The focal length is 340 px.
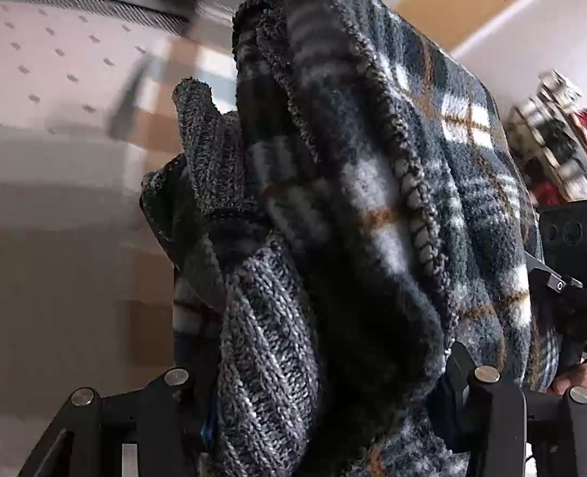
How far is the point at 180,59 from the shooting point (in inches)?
15.94

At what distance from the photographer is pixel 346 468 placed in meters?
0.08

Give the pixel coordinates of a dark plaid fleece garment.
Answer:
[385,210]

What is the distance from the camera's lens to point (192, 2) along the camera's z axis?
1.08m

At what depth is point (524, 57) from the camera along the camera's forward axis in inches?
58.59

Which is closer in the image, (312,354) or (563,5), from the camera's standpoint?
(312,354)

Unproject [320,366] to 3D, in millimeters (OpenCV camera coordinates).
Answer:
(6, 30, 76)

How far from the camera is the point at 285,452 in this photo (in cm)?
6.6

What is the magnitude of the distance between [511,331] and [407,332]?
0.08 metres

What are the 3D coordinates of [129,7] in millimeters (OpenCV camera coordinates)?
(-617, -806, 905)

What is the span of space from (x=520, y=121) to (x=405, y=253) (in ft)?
5.82

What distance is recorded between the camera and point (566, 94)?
43.00 inches

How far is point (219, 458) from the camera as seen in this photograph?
0.06 m

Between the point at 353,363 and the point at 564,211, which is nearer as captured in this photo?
the point at 353,363

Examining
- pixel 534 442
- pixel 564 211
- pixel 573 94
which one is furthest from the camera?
pixel 573 94

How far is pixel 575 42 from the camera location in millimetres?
1178

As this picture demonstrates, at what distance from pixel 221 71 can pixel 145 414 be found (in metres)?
0.47

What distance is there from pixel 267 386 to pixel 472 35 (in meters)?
2.45
